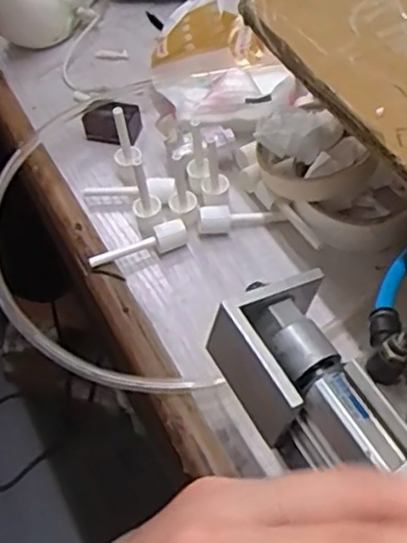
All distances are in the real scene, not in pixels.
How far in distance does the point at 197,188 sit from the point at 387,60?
17.2cm

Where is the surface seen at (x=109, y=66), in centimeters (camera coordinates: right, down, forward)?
(-8.2, -17.8, 56.4)

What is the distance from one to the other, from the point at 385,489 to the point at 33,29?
0.499 meters

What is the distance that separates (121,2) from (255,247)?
0.302 meters

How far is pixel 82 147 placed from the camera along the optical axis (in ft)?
1.659

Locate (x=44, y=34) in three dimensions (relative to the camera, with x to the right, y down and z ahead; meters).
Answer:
(-0.138, -0.206, 0.564)

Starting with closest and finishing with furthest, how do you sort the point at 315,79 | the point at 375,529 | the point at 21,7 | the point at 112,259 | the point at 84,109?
the point at 375,529, the point at 315,79, the point at 112,259, the point at 84,109, the point at 21,7

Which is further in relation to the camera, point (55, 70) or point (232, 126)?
point (55, 70)

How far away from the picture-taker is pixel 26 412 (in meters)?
1.166

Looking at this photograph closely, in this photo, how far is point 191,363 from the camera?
40.2 centimetres

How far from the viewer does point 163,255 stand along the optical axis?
1.466ft

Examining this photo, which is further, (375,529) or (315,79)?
(315,79)

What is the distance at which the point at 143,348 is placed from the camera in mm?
406

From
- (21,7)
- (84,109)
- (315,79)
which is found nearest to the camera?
(315,79)

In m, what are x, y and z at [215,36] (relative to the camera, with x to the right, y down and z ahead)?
(0.009, -0.182, 0.495)

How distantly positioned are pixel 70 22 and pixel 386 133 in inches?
14.42

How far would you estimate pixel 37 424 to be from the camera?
3.790 feet

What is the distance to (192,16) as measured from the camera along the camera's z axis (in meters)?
0.493

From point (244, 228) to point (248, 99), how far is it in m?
0.097

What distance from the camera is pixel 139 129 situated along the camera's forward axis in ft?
1.682

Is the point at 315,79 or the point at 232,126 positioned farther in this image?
the point at 232,126

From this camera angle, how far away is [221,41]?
49.8 cm

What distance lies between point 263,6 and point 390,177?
0.153 m
